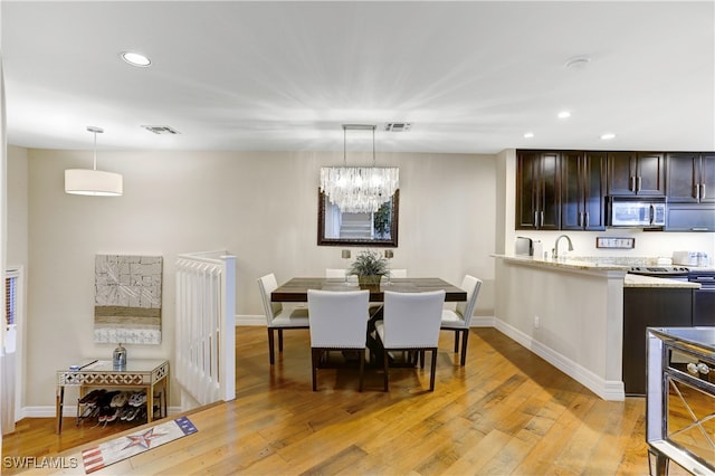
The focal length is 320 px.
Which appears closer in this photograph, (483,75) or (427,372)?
(483,75)

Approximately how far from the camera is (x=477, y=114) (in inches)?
122

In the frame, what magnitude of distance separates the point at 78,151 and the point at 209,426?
15.3ft

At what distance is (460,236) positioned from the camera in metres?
4.66

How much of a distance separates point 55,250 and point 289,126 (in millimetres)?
4066

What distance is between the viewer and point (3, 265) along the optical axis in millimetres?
1619

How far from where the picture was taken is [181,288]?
3311 mm

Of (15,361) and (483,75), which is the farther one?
(15,361)

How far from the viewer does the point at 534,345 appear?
356 cm

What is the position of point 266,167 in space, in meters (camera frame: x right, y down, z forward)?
(-1.33, -1.04, 4.68)

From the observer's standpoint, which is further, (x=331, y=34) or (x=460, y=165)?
(x=460, y=165)

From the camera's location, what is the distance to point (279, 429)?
7.04 ft

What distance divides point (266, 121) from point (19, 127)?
2.84m

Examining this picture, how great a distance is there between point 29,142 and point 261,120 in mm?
3498

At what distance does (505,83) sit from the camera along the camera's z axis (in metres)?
2.45

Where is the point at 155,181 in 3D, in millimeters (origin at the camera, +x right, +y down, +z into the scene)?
(-2935, -821, 4660)

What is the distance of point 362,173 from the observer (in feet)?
12.5

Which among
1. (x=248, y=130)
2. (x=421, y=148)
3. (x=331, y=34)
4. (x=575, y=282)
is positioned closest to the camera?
(x=331, y=34)

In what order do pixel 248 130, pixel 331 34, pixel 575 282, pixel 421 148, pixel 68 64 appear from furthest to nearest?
1. pixel 421 148
2. pixel 248 130
3. pixel 575 282
4. pixel 68 64
5. pixel 331 34

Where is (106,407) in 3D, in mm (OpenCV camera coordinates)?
(-3369, 2273, 4301)

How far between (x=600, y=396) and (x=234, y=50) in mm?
3746

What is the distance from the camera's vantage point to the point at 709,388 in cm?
123

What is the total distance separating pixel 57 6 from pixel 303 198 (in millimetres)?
3155
